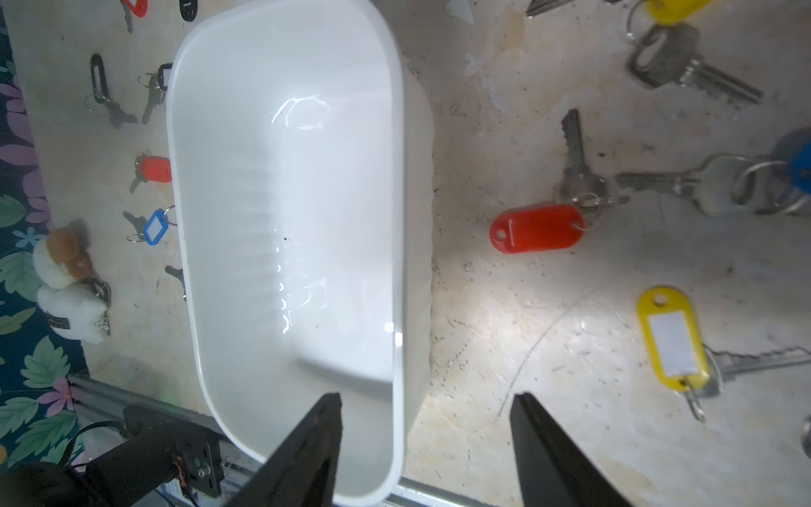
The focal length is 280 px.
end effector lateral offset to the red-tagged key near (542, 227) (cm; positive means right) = 7
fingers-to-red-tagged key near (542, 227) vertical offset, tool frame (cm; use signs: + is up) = 3
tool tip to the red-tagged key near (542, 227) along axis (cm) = 8
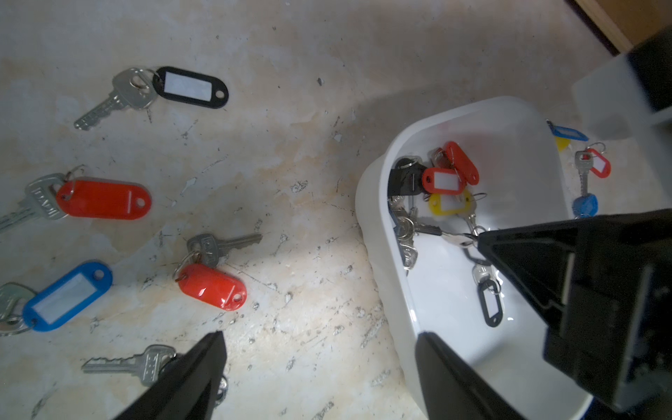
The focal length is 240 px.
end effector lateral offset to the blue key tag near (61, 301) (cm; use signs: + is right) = -17
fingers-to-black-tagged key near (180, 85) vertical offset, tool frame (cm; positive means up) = 9
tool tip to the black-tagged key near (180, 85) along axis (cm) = 13
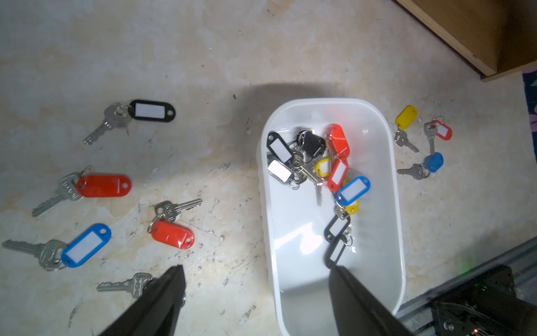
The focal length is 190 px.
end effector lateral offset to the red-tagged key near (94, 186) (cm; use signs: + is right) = -18
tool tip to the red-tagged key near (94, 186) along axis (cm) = 11
